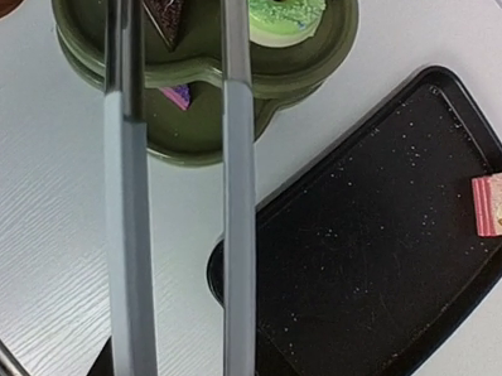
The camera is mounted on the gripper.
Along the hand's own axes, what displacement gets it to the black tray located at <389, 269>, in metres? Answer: 0.206 right, 0.214 down, 0.229 forward
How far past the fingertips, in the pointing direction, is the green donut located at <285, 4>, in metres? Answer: 0.207
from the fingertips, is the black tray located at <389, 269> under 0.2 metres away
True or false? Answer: False
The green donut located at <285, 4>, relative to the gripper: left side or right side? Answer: right
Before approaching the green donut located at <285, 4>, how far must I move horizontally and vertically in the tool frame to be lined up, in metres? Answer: 0.063 right, 0.043 up
